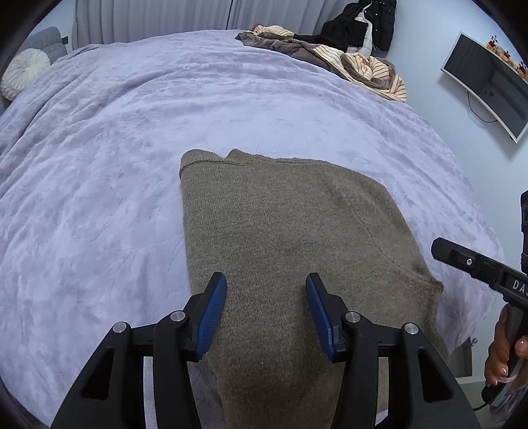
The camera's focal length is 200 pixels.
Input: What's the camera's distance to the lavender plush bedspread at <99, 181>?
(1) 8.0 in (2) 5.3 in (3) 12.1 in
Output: 1
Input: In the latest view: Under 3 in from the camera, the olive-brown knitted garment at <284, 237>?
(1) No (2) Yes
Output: 1
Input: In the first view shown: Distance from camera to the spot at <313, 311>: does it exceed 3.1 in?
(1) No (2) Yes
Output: 2
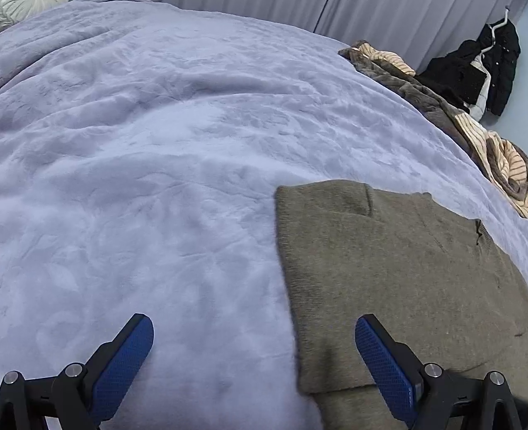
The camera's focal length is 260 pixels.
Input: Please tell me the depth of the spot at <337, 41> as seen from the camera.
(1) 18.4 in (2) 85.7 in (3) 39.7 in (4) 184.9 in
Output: 3
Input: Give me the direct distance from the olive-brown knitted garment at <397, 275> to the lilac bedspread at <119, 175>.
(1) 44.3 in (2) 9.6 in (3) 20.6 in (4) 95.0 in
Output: 2
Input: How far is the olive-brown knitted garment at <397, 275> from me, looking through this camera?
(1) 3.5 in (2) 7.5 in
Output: 2
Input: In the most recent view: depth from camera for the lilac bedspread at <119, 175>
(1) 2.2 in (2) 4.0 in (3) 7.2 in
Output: 3
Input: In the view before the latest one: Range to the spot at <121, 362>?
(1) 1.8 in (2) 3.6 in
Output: 1
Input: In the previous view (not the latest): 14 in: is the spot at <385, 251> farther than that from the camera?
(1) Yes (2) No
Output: 2
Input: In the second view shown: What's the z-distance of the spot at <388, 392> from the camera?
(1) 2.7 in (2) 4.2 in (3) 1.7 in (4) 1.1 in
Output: 1
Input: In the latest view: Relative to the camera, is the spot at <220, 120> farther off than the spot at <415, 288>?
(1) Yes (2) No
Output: 1
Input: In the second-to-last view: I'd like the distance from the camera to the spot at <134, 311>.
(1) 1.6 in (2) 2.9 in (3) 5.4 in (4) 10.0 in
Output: 3
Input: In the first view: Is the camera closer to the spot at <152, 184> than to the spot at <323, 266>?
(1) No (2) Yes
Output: 1
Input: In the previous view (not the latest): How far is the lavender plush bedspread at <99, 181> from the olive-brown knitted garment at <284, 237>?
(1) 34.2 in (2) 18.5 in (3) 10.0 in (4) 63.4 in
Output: 3
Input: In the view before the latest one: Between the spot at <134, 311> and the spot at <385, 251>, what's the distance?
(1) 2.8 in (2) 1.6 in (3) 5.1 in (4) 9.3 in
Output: 4
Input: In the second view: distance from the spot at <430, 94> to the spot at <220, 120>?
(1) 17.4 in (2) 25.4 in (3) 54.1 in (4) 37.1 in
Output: 2
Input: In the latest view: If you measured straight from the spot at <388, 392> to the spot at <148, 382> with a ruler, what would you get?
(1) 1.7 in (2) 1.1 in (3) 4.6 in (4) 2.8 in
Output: 3
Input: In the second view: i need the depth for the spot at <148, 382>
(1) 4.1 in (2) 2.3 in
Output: 1
